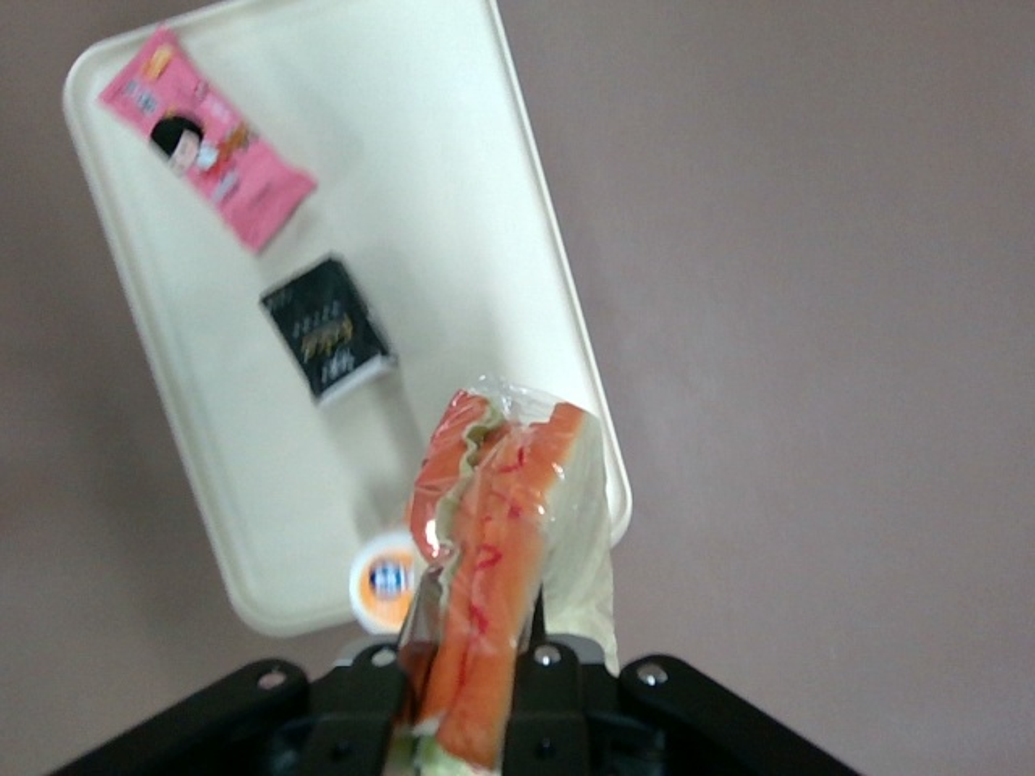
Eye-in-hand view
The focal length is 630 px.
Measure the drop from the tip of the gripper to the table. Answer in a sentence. I'd estimate 241 mm.
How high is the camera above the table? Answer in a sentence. The camera is at 390 mm.
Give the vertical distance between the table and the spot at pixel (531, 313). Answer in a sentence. It's 0 mm up.
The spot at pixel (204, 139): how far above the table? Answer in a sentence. It's 38 mm up.
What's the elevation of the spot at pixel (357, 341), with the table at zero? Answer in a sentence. It's 28 mm up.
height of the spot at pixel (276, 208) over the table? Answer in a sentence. It's 22 mm up.
